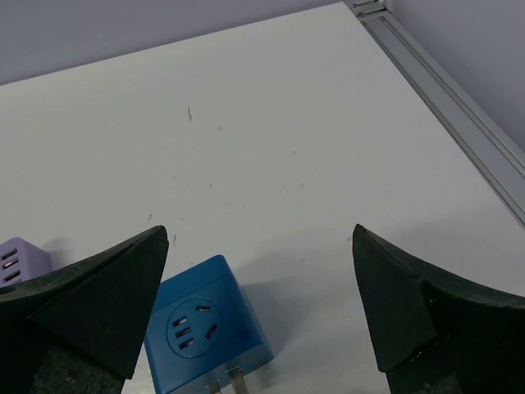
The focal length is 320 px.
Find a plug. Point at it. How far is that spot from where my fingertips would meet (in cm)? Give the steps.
Where the fingertips would meet: at (257, 235), depth ≈ 14.9 cm
Plug: at (205, 341), depth ≈ 16.9 cm
Ahead = object depth - fingertip depth = 16.9 - 14.9 = 2.0 cm
Right of the fingertips ≈ -2.8 cm
Down from the fingertips ≈ 5.8 cm
Straight-line distance = sqrt(ahead^2 + right^2 + down^2) = sqrt(2.0^2 + (-2.8)^2 + 5.8^2) = 6.7 cm
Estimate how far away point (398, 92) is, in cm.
34.6
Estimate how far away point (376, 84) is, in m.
0.358
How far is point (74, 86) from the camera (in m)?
0.431
